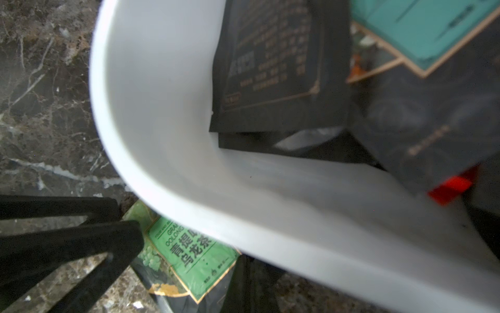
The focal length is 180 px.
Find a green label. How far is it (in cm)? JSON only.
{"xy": [200, 259], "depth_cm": 10.3}
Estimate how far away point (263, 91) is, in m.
0.072
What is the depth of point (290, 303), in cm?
9.1
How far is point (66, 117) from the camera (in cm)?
14.5
